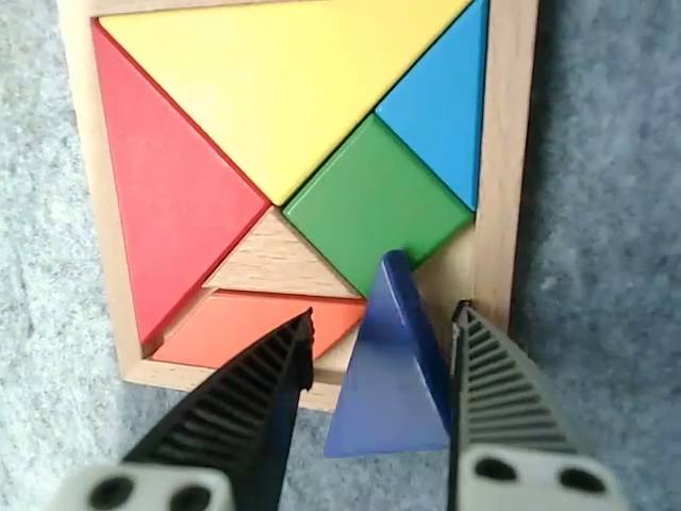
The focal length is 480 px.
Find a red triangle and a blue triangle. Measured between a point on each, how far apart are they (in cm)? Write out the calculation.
Red triangle: pixel (187, 204), depth: about 13.5 cm
Blue triangle: pixel (431, 109), depth: about 10.9 cm
Difference across the image: about 6.6 cm
Depth difference = 13.5 - 10.9 = 2.6 cm
Straight-line distance = sqrt(difference across the image^2 + depth difference^2) = sqrt(6.6^2 + 2.6^2) = 7.1 cm
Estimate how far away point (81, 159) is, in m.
0.152
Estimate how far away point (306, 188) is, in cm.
12.3
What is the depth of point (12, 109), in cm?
15.4
